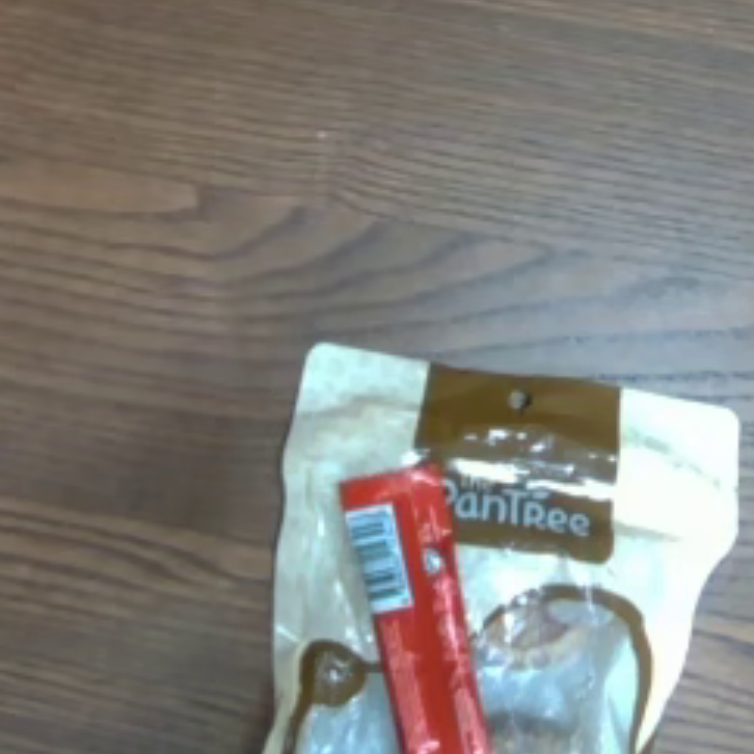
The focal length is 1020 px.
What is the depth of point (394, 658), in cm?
31.7
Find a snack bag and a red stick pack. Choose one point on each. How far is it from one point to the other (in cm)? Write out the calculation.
Snack bag: pixel (590, 468), depth ~ 34.2 cm
Red stick pack: pixel (397, 531), depth ~ 32.3 cm
Difference in the image plane ~ 6.7 cm
Depth difference = 34.2 - 32.3 = 1.9 cm
Straight-line distance = sqrt(difference in the image plane**2 + depth difference**2) = sqrt(6.7**2 + 1.9**2) = 7.0 cm
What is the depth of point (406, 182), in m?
0.378
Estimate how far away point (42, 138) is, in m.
0.378
